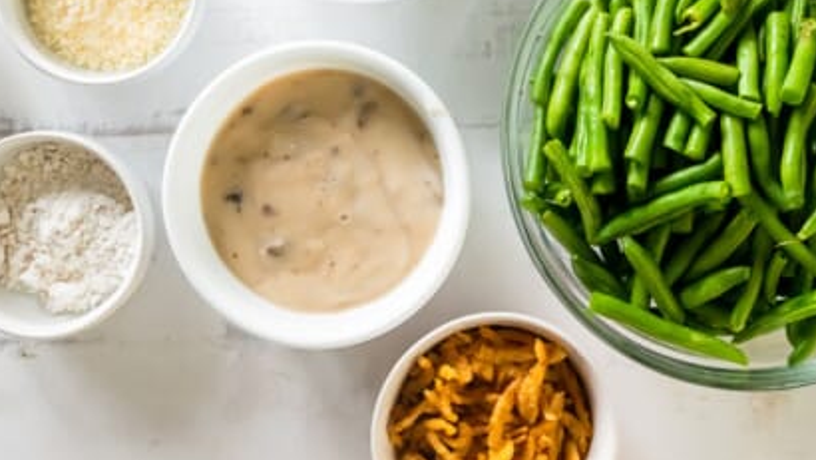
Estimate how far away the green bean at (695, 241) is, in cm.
58.8
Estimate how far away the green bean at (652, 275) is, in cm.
58.5
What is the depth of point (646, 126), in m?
0.576
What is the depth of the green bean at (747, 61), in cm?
57.7
